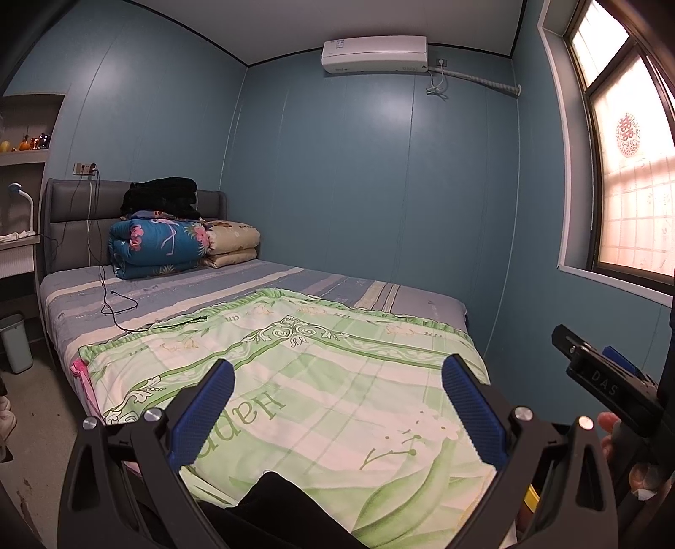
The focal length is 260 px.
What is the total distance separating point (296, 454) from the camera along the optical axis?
0.341 metres

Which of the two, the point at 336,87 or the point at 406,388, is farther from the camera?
the point at 336,87

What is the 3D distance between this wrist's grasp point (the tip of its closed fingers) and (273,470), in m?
0.306

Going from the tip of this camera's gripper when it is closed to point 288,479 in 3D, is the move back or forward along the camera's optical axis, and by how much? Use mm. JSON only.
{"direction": "forward", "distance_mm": 158}

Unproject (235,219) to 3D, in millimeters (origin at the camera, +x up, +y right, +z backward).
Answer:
(679, -1030, -2400)

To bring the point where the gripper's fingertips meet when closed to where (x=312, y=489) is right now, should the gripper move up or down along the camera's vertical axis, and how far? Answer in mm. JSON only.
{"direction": "down", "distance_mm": 242}

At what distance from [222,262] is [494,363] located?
2.079m

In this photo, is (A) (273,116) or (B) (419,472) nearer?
(B) (419,472)

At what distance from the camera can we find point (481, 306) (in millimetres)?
1725

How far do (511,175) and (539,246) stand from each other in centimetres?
74.4

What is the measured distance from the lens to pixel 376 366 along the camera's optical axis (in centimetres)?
67.1

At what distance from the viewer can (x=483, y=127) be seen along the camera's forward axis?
1.471 meters

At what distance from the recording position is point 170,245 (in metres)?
1.301

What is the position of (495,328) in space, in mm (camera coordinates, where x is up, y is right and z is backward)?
(-306, 1170, -1660)

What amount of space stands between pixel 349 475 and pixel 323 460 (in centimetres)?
4.7

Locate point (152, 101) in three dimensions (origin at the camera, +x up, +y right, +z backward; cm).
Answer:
(155.9, -155.6, -132.3)

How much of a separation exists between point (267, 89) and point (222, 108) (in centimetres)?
52.0

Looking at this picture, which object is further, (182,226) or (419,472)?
(182,226)

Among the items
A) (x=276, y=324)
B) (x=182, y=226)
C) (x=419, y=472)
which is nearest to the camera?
(x=419, y=472)

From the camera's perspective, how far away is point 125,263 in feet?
3.784

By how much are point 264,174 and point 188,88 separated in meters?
1.235

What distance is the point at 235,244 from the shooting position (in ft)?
6.309

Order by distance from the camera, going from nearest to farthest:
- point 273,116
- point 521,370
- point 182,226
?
1. point 521,370
2. point 182,226
3. point 273,116

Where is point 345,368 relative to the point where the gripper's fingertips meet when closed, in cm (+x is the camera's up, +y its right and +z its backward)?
(-17.5, 1.9, -52.3)

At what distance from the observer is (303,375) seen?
599mm

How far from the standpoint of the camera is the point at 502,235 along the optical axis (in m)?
1.585

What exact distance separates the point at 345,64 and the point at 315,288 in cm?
193.8
